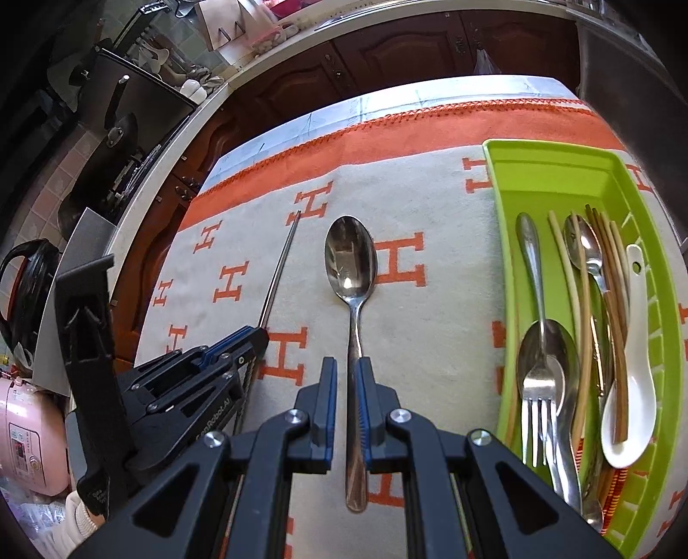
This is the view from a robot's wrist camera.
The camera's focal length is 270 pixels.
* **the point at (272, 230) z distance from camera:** 26 cm
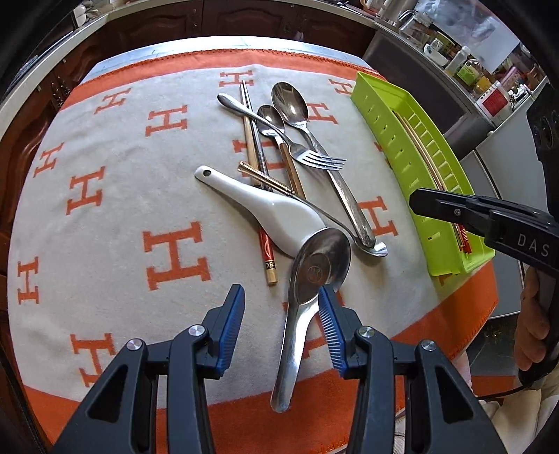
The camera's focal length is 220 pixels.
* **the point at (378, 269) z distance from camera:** 17 cm
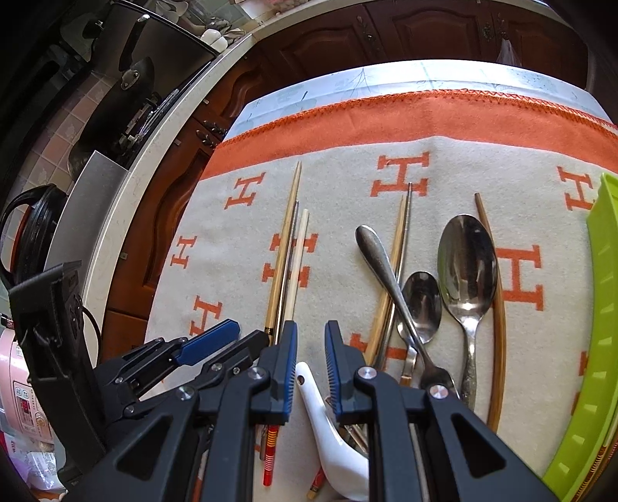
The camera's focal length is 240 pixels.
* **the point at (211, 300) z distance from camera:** 22 cm
